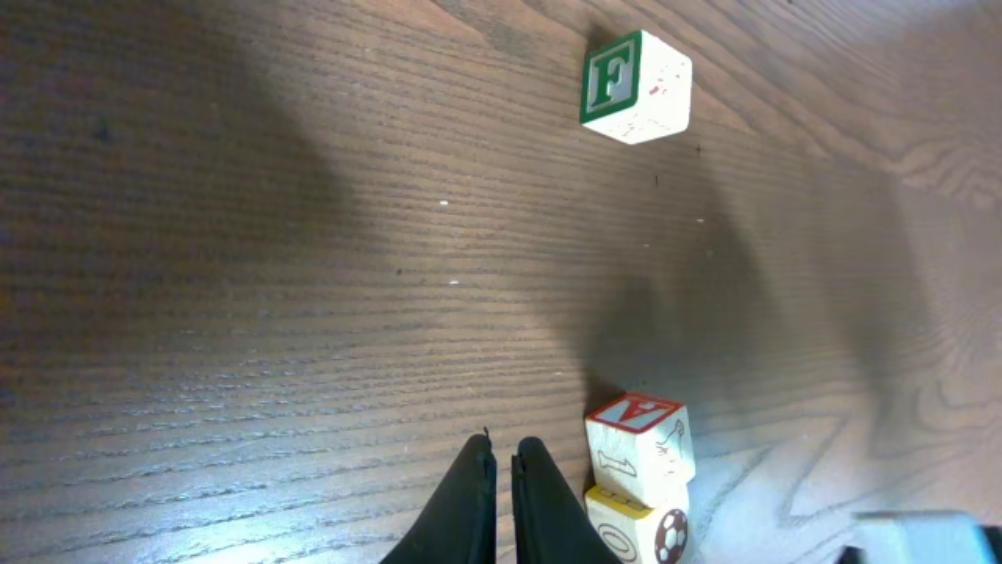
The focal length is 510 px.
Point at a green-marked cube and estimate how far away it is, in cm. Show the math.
Pixel: (637, 72)
Edges: (633, 143), (640, 31)
Apparent span = √((640 − 633)² + (143 − 31)²) = 112 px
Actual span ≈ 4.4 cm
Depth = focal length × actual span / apparent span = 510 × 4.4 / 112 = 20.0 cm
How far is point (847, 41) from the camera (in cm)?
36.7
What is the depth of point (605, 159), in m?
0.215
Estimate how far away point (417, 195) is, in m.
0.163
